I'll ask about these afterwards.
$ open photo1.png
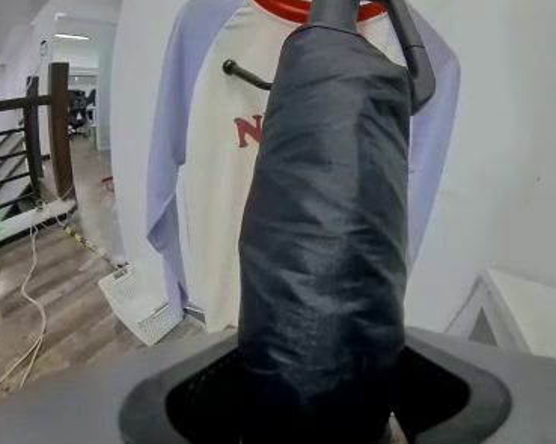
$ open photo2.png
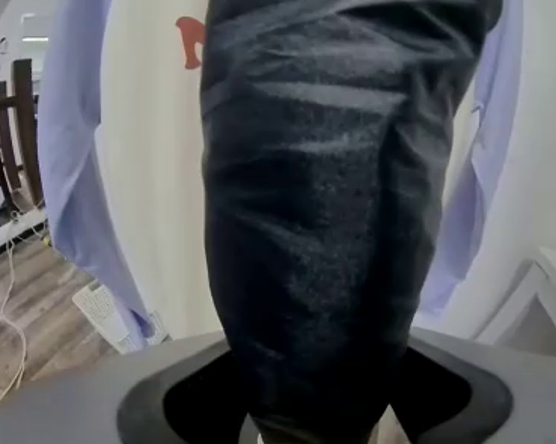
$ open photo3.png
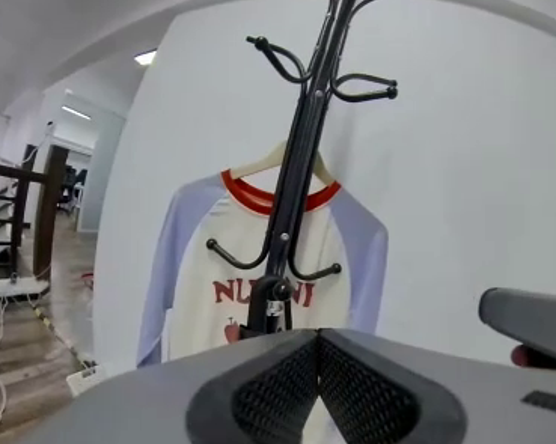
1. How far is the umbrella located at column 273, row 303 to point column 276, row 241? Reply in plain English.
As the crow flies, the umbrella located at column 273, row 303 to point column 276, row 241 is 4.0 inches.
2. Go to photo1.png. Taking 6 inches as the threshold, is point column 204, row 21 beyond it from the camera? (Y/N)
Y.
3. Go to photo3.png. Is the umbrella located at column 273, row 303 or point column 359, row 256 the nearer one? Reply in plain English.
The umbrella located at column 273, row 303 and point column 359, row 256 differ in depth, and the closer of them is the umbrella located at column 273, row 303.
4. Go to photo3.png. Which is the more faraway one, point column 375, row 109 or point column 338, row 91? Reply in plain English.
Out of point column 375, row 109 and point column 338, row 91, the one further from the camera is point column 375, row 109.
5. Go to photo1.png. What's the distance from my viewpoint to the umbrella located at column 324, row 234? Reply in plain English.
The depth of the umbrella located at column 324, row 234 is 2.9 inches.
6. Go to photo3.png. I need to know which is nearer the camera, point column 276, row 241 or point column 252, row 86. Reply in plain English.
Comparing how far point column 276, row 241 and point column 252, row 86 are from the camera, the nearer is point column 276, row 241.
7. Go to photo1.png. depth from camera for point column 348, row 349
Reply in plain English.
Measured from the camera, point column 348, row 349 is 2.8 inches away.
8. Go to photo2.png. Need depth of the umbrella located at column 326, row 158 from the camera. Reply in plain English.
The distance between the lens and the umbrella located at column 326, row 158 is 2.1 inches.
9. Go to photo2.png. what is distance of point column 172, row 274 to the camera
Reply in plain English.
Point column 172, row 274 has a depth from the camera of 10.6 inches.
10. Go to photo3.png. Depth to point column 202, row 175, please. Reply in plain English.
The estimated depth of point column 202, row 175 from the camera is 32.6 inches.
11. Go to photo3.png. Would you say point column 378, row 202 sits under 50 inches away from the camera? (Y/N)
Y.
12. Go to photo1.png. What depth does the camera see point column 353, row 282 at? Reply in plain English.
The range from the camera to point column 353, row 282 is 2.9 inches.
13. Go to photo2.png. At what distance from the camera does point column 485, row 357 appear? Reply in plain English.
The z-distance from the camera to point column 485, row 357 is 2.1 inches.
